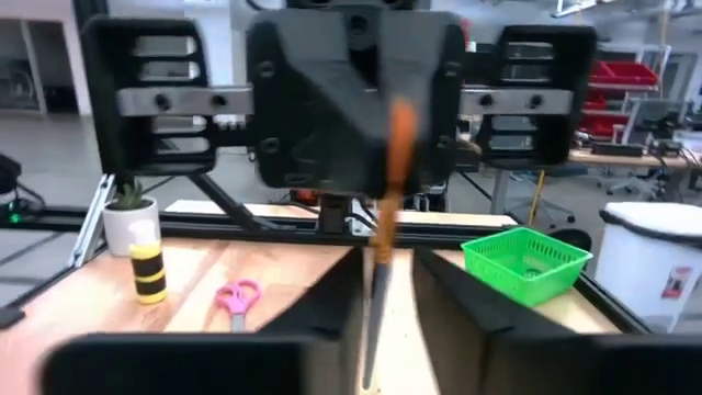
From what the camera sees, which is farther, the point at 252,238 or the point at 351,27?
the point at 252,238

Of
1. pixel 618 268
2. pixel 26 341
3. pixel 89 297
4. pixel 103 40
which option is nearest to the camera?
pixel 103 40

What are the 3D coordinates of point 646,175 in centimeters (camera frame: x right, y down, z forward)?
(340.1, -28.5, 408.1)

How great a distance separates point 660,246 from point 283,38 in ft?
6.255

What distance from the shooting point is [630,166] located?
6.702 feet

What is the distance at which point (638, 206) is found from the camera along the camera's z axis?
1672mm

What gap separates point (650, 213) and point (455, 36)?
1987 mm

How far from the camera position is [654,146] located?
7.155 ft

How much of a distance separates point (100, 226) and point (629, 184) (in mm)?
5064

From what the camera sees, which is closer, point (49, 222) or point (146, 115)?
point (146, 115)

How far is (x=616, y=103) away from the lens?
4215mm

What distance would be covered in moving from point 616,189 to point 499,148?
15.878ft

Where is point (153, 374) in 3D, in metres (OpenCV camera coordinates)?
(-0.021, 0.018, 0.036)

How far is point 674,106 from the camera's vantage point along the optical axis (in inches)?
116.73

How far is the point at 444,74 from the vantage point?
120 mm

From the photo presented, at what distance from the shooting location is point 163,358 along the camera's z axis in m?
0.036

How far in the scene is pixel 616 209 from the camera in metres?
1.636
